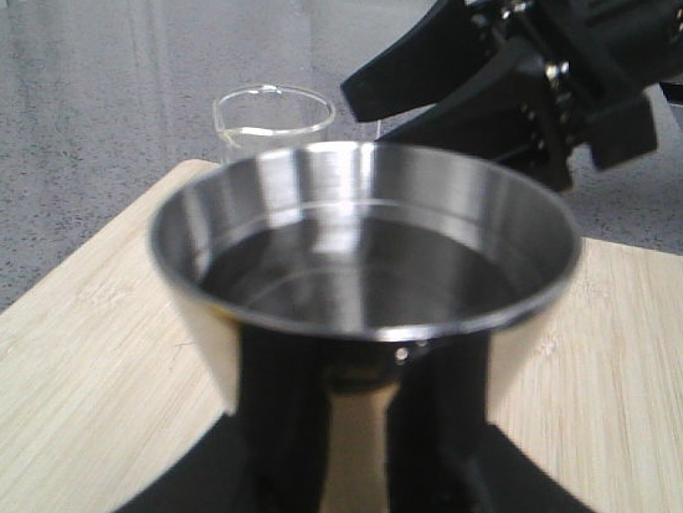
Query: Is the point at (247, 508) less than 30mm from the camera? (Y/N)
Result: N.
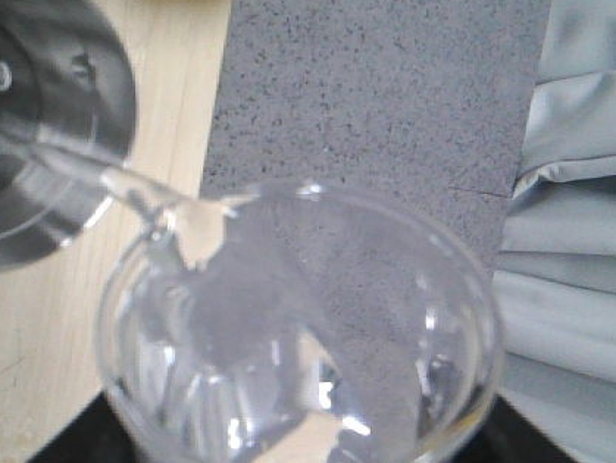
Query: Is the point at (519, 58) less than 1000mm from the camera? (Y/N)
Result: Y.
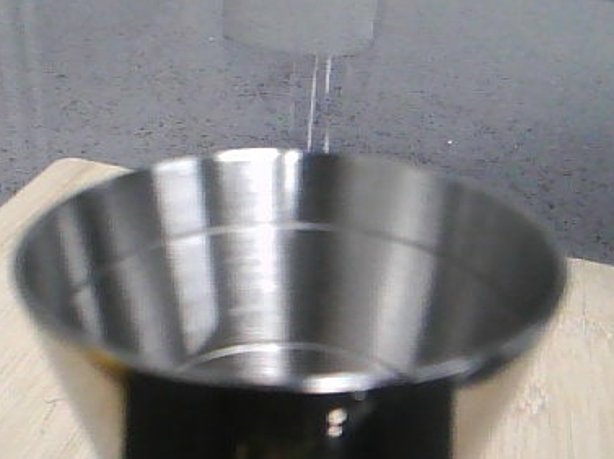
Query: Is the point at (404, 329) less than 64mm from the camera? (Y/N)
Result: N.
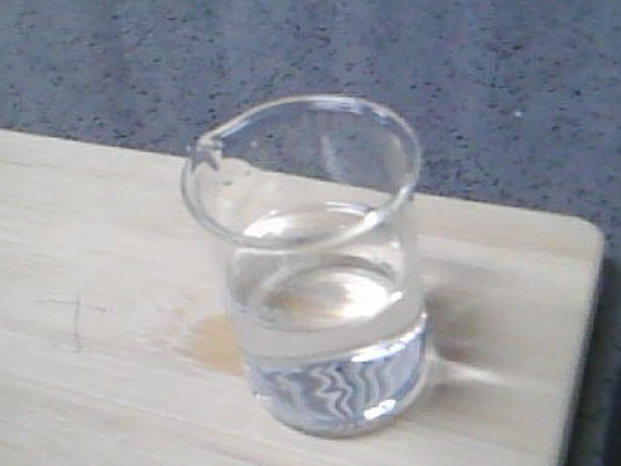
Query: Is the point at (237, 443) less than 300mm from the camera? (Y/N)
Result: Y.
